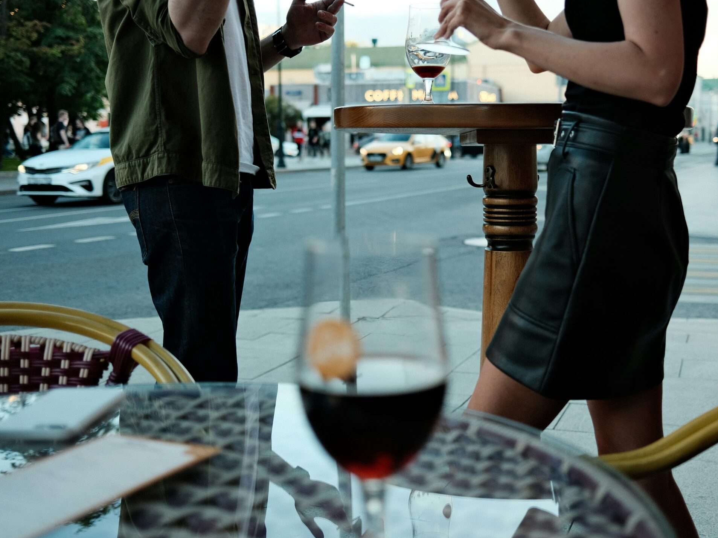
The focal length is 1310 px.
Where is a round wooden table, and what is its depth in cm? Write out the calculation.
Pixel: (496, 180)
Endpoints: (444, 104), (527, 260)
Size in pixels = sqrt((527 - 444)^2 + (260 - 104)^2) = 177 px
Real size ≈ 36.2 cm
Distance = focal length * real size / size in pixels = 1310 * 36.2 / 177 = 267.9 cm
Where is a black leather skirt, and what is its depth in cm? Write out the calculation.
Pixel: (598, 266)
Endpoints: (569, 397), (629, 128)
Size in pixels = sqrt((629 - 569)^2 + (397 - 128)^2) = 276 px
Real size ≈ 43.3 cm
Distance = focal length * real size / size in pixels = 1310 * 43.3 / 276 = 205.5 cm
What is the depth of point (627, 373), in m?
2.053
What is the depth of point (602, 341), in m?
2.037
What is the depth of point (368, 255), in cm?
134.6
